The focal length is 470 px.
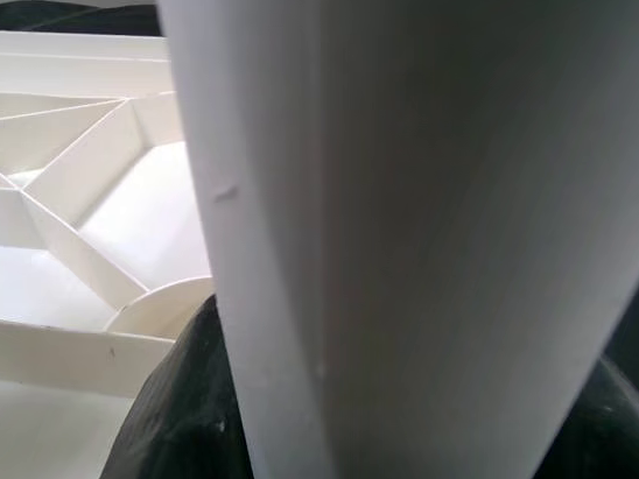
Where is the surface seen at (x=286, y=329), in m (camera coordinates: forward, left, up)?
(0.058, 0.004, -0.011)

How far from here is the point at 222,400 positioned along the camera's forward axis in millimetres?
60

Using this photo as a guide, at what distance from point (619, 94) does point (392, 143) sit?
0.074ft

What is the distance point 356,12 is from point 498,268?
0.031 m

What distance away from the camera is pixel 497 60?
0.145ft

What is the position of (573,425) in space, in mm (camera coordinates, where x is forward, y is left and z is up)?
(61, -33, -24)

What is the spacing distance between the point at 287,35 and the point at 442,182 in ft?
0.072

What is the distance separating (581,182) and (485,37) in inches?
0.73

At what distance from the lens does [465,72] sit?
0.044 meters

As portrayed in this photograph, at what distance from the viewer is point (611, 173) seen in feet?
0.162

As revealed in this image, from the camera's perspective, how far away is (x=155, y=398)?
61 mm

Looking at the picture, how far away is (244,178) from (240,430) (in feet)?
0.108

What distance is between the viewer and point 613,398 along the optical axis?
0.060m

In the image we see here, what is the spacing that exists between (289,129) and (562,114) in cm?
2.8

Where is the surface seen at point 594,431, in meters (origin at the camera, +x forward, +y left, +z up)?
(0.059, -0.035, -0.024)

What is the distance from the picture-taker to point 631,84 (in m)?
0.045

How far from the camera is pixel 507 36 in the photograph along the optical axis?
0.043 meters

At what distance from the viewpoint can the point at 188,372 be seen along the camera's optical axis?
63mm
